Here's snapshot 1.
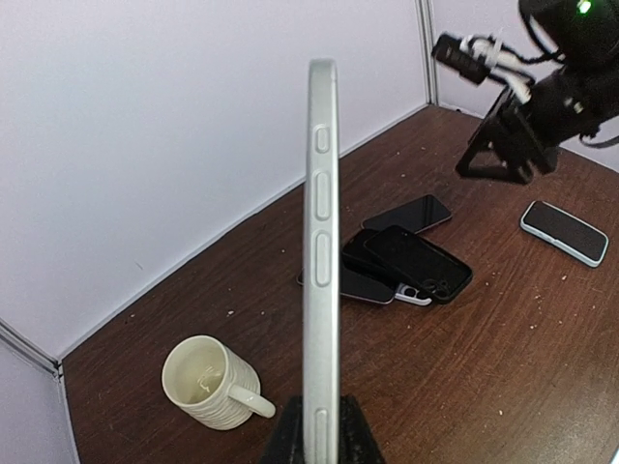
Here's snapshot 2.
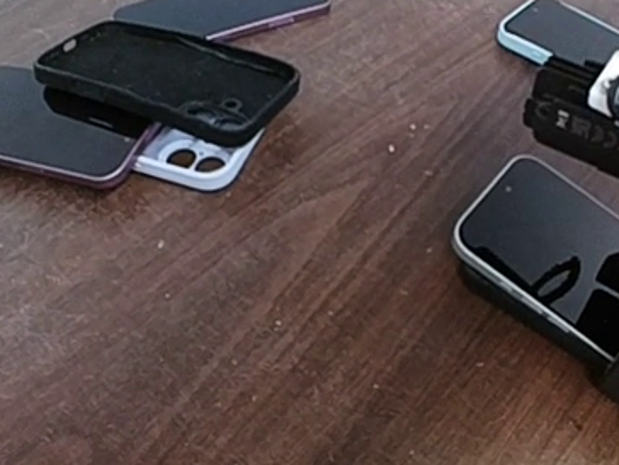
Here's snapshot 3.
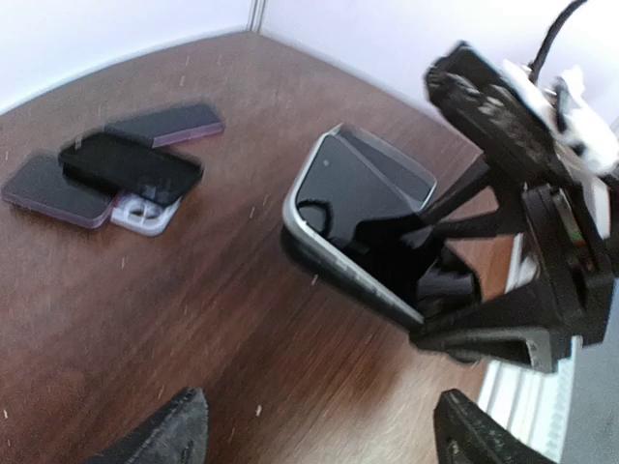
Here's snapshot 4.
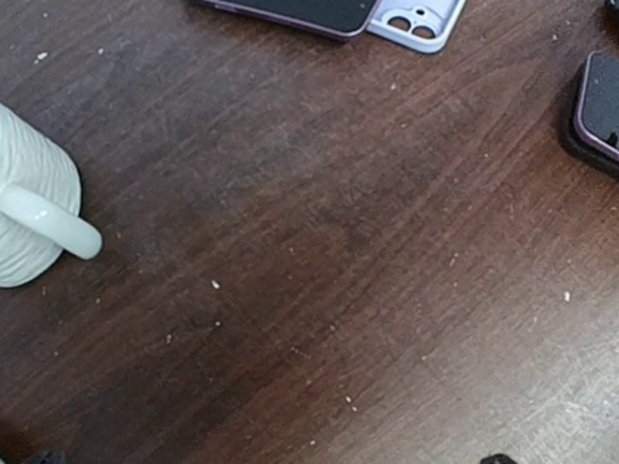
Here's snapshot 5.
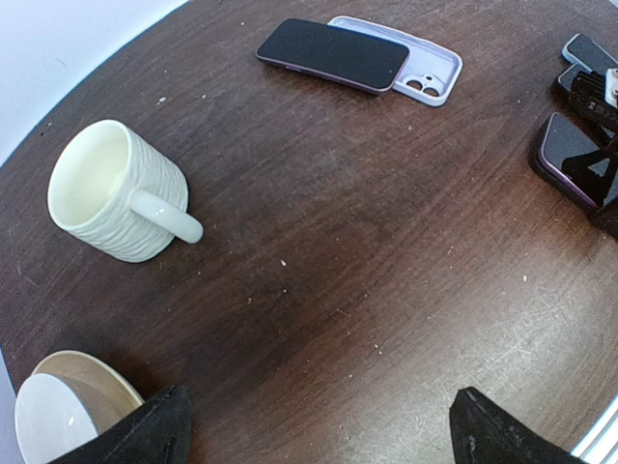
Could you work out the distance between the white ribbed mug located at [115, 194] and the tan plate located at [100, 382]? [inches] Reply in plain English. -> Looks like 6.2 inches.
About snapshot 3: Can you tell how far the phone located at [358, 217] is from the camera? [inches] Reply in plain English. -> Roughly 6.3 inches.
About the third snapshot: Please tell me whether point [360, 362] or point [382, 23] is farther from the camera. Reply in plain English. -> It's point [382, 23].
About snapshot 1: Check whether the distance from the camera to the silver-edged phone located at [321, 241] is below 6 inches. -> Yes
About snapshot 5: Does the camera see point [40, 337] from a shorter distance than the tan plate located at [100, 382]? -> No
